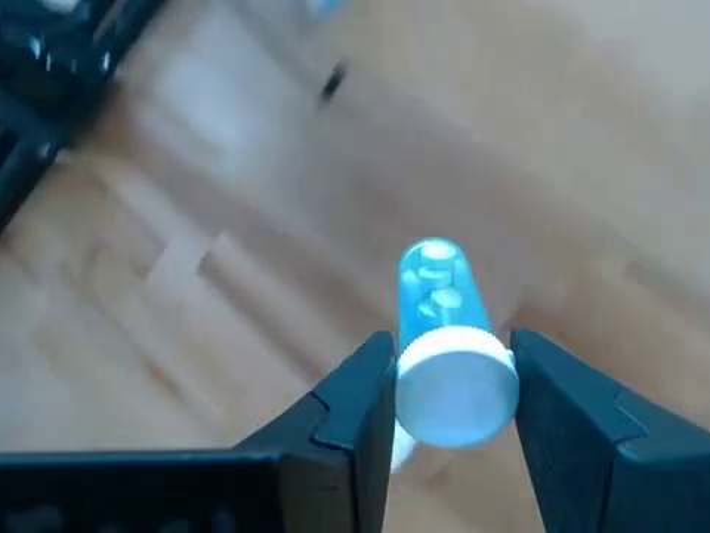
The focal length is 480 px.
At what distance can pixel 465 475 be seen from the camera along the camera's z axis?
0.354 m

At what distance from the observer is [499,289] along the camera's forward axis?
0.361 metres

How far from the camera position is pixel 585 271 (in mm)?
340

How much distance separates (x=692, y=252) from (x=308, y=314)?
0.984 ft

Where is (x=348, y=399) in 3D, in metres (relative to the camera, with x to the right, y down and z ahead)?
(-0.001, 0.020, 0.072)

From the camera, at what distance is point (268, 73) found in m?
0.461

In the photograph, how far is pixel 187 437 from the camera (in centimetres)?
44.4

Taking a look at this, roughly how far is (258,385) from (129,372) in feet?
0.449

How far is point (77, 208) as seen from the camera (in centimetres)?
52.4

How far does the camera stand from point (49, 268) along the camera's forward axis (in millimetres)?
526

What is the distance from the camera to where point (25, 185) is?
0.542 metres

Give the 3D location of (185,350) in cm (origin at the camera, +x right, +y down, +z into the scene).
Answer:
(-15.2, 7.6, 45.6)

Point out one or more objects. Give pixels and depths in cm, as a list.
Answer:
- small white-capped green bottle (443, 344): 9.1 cm

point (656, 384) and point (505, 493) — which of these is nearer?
point (656, 384)

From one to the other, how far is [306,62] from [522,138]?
0.693ft

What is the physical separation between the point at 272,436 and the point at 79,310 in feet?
1.688

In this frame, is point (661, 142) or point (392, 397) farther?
point (661, 142)

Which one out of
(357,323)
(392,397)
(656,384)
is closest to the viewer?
(392,397)
